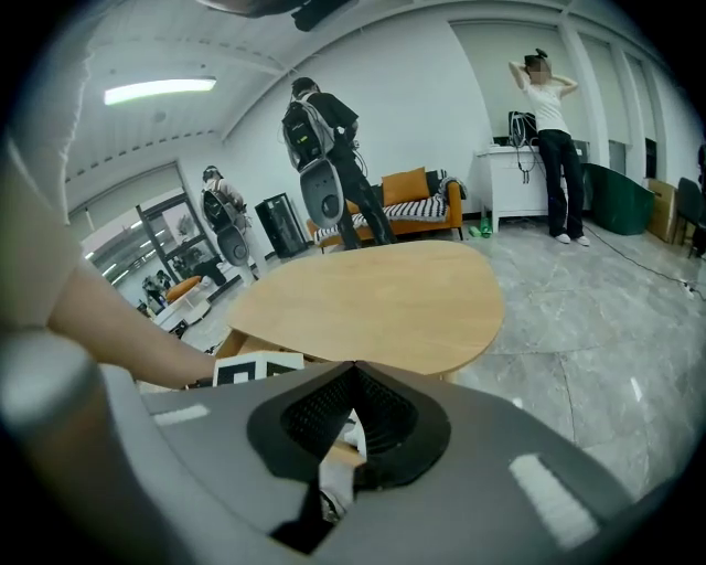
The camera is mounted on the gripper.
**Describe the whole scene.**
This is a wide fisheye view of a bright room with white walls and a shiny grey tiled floor, with a light wooden table in front of the gripper. Several people are standing around, two of them wearing backpack-like gear, and another in a white top has their arms raised to their head. Furniture along the wall includes a sofa with cushions and a white cabinet.

**How far from the point at (444, 136) is the sofa at (415, 203)?**
The distance separating the sofa at (415, 203) and the point at (444, 136) is roughly 89.9 centimetres.

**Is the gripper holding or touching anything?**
Something whitish shows between the gripper's black jaws, but it isn't clear whether they are holding it.

**Give the depth of the point at (444, 136) relative to the camera.**
The range from the camera to the point at (444, 136) is 134.7 centimetres.

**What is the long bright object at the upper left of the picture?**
A ceiling light

**Estimate the camera's range to the sofa at (415, 203).**
The distance between the camera and the sofa at (415, 203) comes out to 151.5 centimetres.

